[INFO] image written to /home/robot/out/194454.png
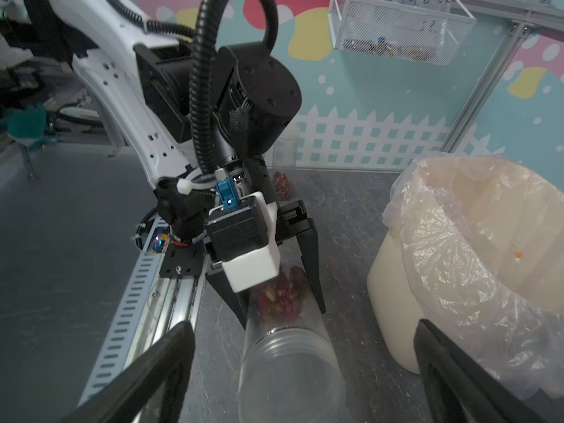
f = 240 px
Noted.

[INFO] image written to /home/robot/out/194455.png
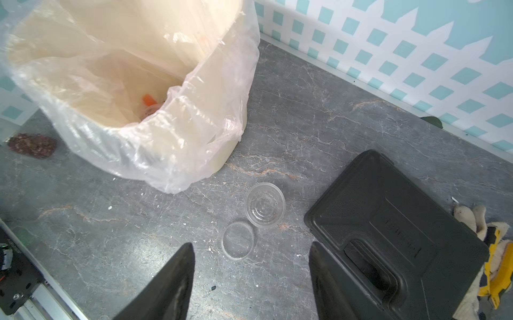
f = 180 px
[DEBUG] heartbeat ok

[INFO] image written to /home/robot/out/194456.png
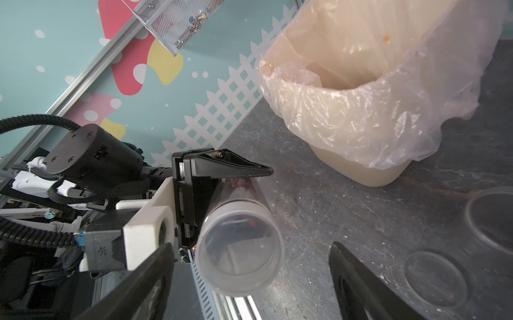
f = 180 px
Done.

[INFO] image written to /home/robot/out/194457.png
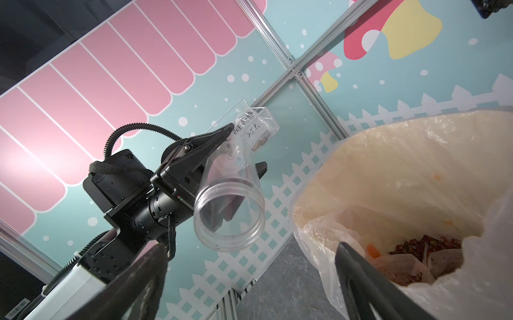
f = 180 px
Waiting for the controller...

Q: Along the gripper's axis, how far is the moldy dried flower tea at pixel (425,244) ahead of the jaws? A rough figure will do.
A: 164 millimeters
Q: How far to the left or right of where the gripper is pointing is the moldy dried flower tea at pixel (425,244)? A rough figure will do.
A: 313 millimeters to the right
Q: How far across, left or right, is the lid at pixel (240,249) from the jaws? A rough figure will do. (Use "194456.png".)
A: 8 millimeters to the left
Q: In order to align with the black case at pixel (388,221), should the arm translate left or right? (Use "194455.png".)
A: right
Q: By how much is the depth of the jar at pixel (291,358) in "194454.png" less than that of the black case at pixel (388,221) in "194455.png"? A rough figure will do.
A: 167 millimeters
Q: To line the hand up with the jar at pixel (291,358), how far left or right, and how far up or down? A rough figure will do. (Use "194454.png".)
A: 9 millimeters to the left and 47 millimeters down
